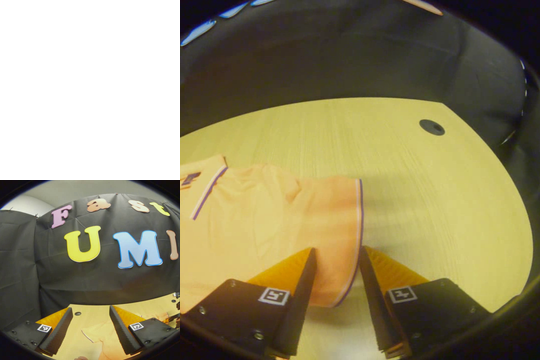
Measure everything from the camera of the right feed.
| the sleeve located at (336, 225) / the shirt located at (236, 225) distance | 11.5cm. |
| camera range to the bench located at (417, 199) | 17.8cm. |
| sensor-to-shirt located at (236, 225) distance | 13.2cm. |
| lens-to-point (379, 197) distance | 17.6cm. |
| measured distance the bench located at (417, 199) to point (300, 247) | 13.8cm. |
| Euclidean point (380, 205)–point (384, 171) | 5.4cm. |
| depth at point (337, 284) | 11.3cm. |
